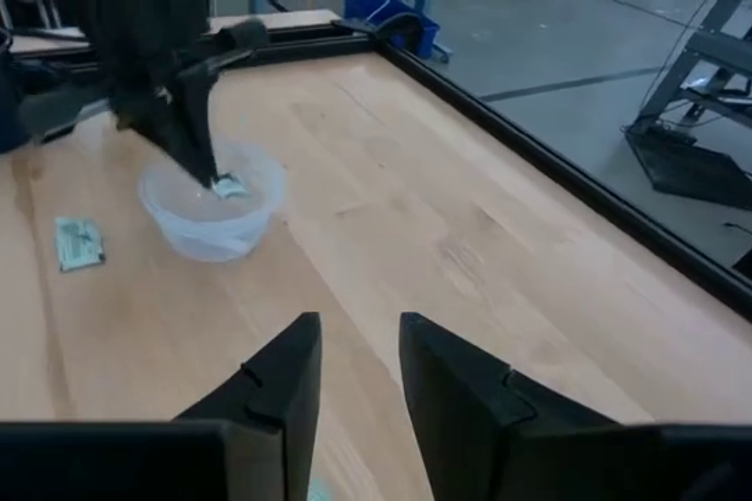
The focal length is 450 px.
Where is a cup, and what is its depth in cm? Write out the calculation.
Position in the image: (215, 209)
Edge pixels: (156, 223), (284, 180)
Apparent span = sqrt((284 - 156)^2 + (223 - 180)^2) = 135 px
True span ≈ 10.3 cm
Distance = focal length * true span / apparent span = 450 * 10.3 / 135 = 34.3 cm
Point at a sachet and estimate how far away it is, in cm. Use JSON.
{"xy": [230, 184], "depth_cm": 37.7}
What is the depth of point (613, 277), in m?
0.387
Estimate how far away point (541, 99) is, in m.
2.670
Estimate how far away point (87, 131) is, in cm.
46.0
